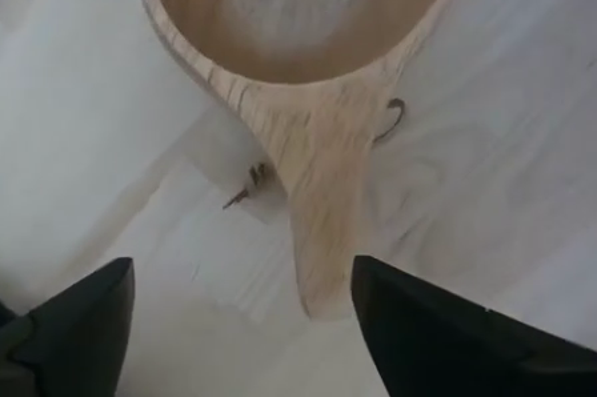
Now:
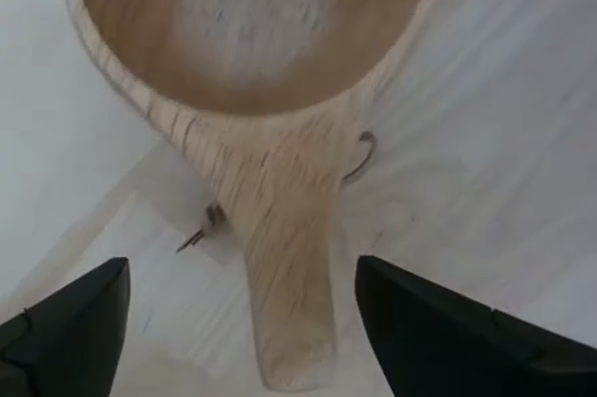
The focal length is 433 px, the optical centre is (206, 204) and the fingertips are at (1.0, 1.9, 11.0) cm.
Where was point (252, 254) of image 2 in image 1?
[295, 202]
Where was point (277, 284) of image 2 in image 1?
[316, 229]
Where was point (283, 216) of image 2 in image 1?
[323, 167]
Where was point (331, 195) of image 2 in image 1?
[364, 148]
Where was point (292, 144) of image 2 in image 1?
[330, 107]
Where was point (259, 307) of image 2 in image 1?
[300, 247]
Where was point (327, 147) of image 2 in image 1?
[361, 109]
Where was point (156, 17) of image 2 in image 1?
out of view
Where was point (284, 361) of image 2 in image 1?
[323, 291]
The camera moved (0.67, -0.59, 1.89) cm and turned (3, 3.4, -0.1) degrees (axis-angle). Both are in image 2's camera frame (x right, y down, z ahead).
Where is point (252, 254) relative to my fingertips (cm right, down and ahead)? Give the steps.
In image 1: (295, 202)
Lens distortion: small
Without the rotation = (295, 202) rotated by (-3, -3.4, 0.1) degrees = (269, 225)
Shift in y = 225 − 254 = -29 px
Pixels from centre = 225 − 204 = 21 px
Depth = (focal length × move down − pixels from centre × move ahead) ÷ shift = (433 × (-0.59) − 21 × 1.89) ÷ (-29) = (-255.47 − 39.69) ÷ (-29) = -295.16 ÷ (-29) = 10.2 cm
Right of the camera = (x − centre x) × depth ÷ focal length = (252 − 206) × 10.2 ÷ 433 = 1.1 cm
Down from the camera = (y − centre y) × depth ÷ focal length = (254 − 204) × 10.2 ÷ 433 = 1.2 cm
Offset = (right, down, depth) − fingertips = (1.1, 1.2, 10.2) − (1.0, 1.9, 11.0) = (0.1, -0.7, -0.8) cm
Would closing now pinch that exact spot? yes
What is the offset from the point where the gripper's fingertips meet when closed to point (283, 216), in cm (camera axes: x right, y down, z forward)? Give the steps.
In image 1: (323, 167)
Lens distortion: small
Without the rotation = (323, 167) rotated by (-3, -3.4, 0.1) degrees = (296, 190)
Shift in y = 190 − 216 = -26 px
Pixels from centre = 190 − 204 = -14 px
Depth = (focal length × move down − pixels from centre × move ahead) ÷ shift = (433 × (-0.59) − (-14) × 1.89) ÷ (-26) = (-255.47 − (-26.46)) ÷ (-26) = -229.01 ÷ (-26) = 8.8 cm
Right of the camera = (x − centre x) × depth ÷ focal length = (283 − 206) × 8.8 ÷ 433 = 1.6 cm
Down from the camera = (y − centre y) × depth ÷ focal length = (216 − 204) × 8.8 ÷ 433 = 0.2 cm
Offset = (right, down, depth) − fingertips = (1.6, 0.2, 8.8) − (1.0, 1.9, 11.0) = (0.6, -1.7, -2.2) cm
Would closing now pinch that exact spot? no
